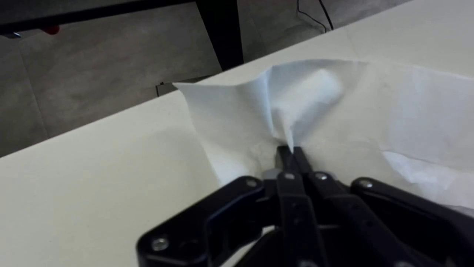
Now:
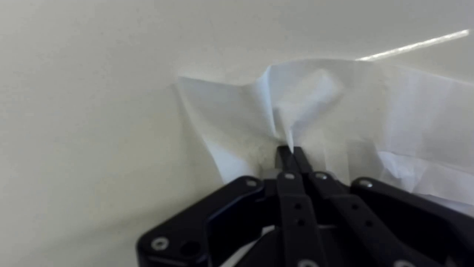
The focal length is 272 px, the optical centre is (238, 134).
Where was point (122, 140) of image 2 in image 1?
hidden
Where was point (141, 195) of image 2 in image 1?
out of view
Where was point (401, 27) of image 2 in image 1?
out of view
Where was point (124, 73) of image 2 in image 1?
hidden
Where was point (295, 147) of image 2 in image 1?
moved
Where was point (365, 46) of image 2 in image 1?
out of view
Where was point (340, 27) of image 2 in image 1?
out of view
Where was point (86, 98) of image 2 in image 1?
hidden
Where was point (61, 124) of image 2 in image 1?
hidden
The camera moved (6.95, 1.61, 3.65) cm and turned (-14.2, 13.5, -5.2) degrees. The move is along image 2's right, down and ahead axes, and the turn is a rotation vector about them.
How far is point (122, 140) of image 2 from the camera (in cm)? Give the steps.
In image 1: hidden, so can't triangulate
Depth ~ 15.2 cm
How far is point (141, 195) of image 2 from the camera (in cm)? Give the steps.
In image 1: out of view, so can't triangulate
Depth ~ 16.0 cm
